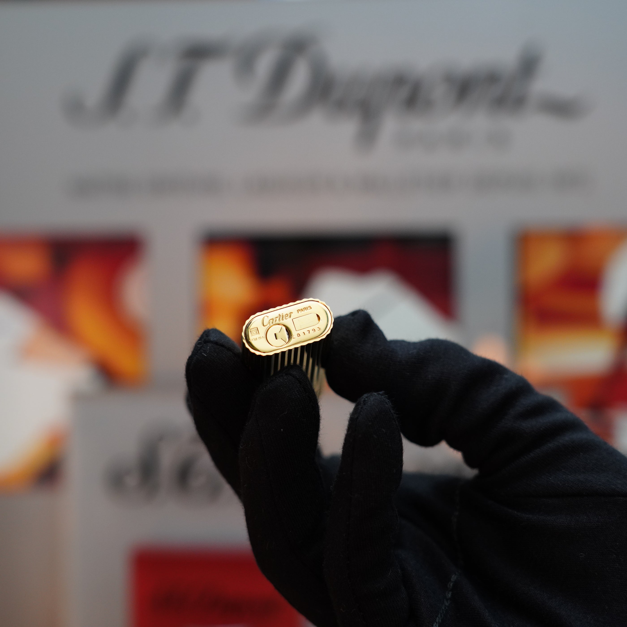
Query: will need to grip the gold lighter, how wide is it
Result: about 1.0 inches
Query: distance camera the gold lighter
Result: about 7.7 inches
